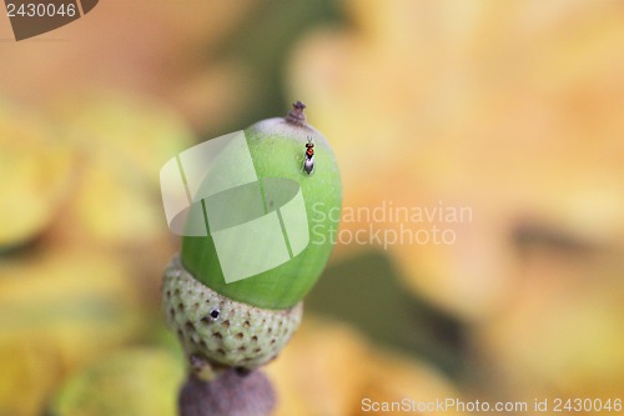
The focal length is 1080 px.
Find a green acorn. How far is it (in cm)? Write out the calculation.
Position in the image: (267, 292)
Edges: (200, 377), (315, 130)
Span in pixels = sqrt((315 - 200)^2 + (377 - 130)^2) = 272 px
Actual span: about 2.8 cm
Distance = focal length * actual span / span in pixels = 1080 * 2.8 / 272 = 11.1 cm
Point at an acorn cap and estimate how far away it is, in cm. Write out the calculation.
Position in the image: (222, 325)
Edges: (162, 301), (281, 349)
Span in pixels = sqrt((281 - 162)^2 + (349 - 301)^2) = 128 px
Actual span: about 1.3 cm
Distance = focal length * actual span / span in pixels = 1080 * 1.3 / 128 = 11.0 cm
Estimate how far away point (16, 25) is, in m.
0.163
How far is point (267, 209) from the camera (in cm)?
11.0
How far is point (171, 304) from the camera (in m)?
0.114
